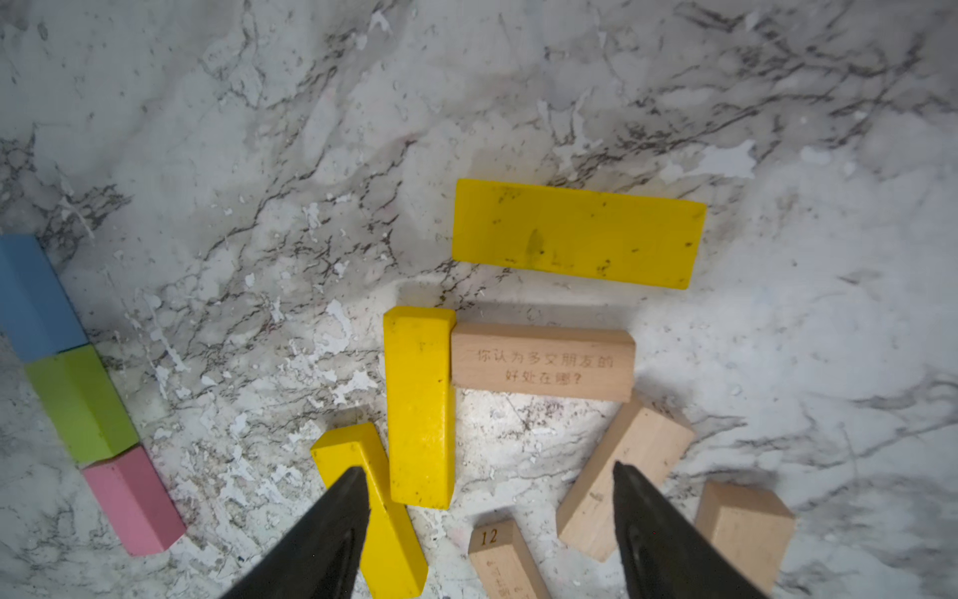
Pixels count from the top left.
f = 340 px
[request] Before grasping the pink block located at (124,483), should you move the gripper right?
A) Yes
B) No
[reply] B) No
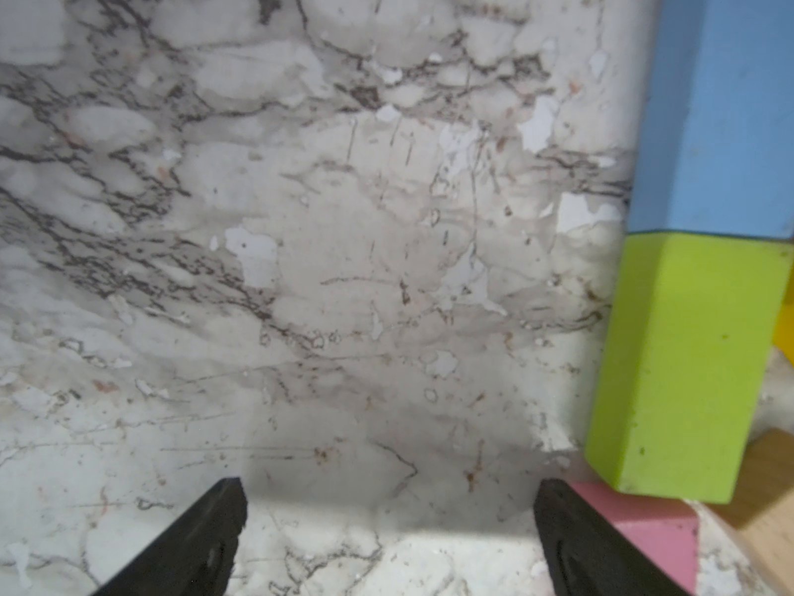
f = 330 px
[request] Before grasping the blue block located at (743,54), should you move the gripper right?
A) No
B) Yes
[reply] B) Yes
